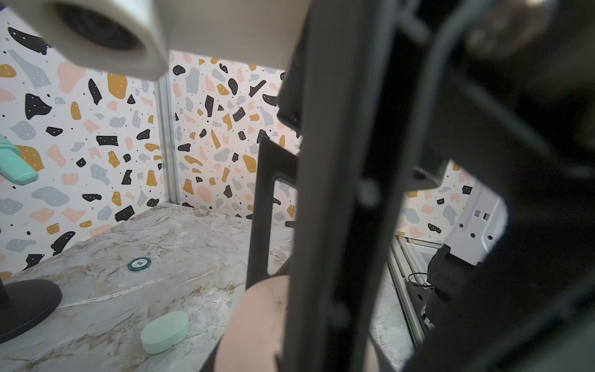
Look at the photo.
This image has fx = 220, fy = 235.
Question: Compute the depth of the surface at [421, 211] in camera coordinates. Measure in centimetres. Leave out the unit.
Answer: 65.9

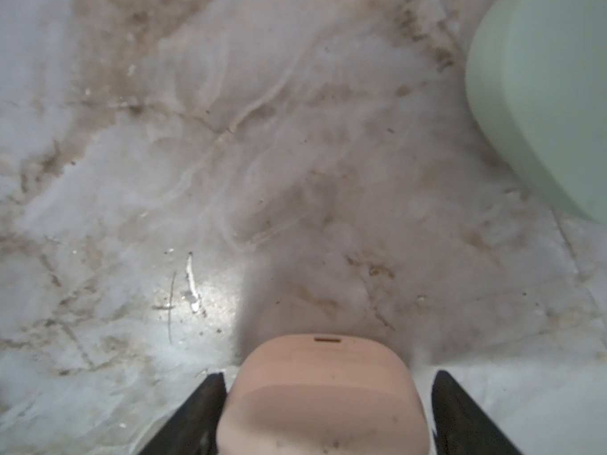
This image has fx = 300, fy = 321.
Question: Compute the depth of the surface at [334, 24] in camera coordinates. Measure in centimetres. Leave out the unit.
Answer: 7.5

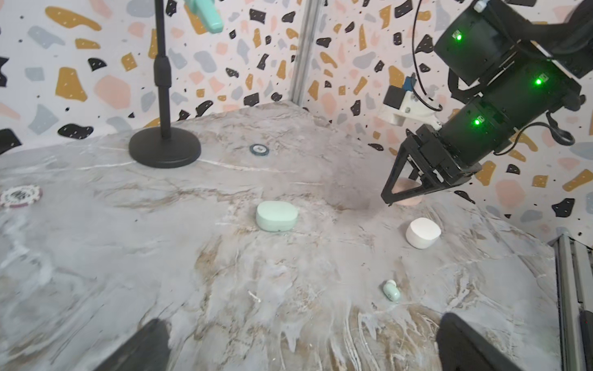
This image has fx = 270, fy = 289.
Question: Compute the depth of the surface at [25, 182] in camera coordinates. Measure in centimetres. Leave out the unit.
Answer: 37.2

